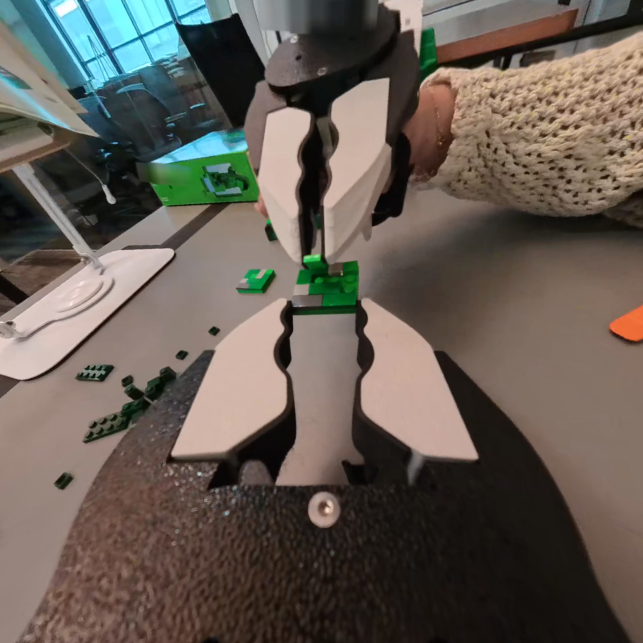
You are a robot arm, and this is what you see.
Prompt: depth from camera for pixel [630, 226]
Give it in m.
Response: It's 0.227 m away.

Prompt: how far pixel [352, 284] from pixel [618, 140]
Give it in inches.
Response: Looks like 8.3 in.

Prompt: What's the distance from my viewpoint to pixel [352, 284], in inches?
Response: Looks like 5.4 in.

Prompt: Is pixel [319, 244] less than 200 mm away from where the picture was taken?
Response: no

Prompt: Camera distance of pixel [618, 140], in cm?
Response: Pixel [618, 140] sits about 17.9 cm away.

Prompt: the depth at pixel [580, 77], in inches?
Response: Looks like 6.9 in.

